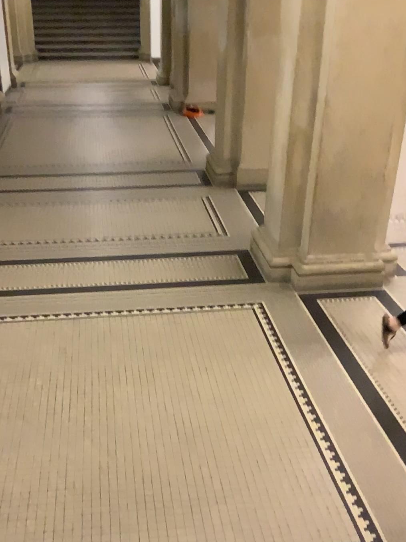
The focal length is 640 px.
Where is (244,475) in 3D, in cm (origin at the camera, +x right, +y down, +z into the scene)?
(22, 106, 331)

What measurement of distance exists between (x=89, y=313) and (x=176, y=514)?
6.62 feet

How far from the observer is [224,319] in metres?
4.77

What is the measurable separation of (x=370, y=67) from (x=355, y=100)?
0.24 meters

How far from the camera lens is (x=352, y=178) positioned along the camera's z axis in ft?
16.4

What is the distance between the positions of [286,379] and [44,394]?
5.04 ft

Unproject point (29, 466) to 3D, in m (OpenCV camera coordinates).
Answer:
(-0.92, 1.03, 3.31)

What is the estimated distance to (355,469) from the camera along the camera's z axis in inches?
133

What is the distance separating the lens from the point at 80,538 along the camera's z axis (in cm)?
290

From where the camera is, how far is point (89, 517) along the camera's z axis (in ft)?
9.88

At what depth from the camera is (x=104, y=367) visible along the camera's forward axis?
4.16 meters

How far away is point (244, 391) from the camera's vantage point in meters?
3.98

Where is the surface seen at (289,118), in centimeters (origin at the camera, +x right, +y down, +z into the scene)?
(65, -114, 485)

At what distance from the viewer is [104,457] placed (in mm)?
3401

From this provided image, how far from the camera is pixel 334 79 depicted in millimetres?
4682
